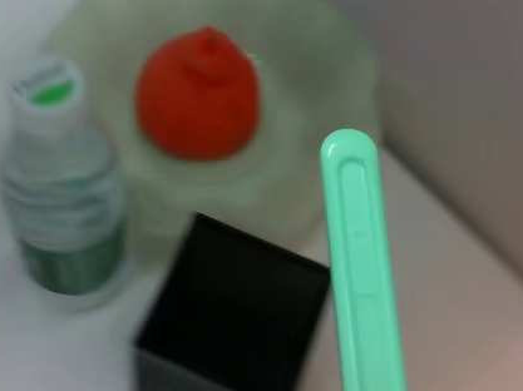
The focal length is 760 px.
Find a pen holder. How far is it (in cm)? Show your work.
Position in the image: (231, 335)
Edge pixels: (153, 309), (302, 370)
Span in the image = √((302 - 153)² + (370 - 309)²) = 161 px
Actual span ≈ 6.8 cm
Depth = focal length × actual span / span in the image = 760 × 6.8 / 161 = 32.1 cm
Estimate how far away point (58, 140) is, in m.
0.32
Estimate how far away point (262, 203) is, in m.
0.48
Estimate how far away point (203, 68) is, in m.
0.46
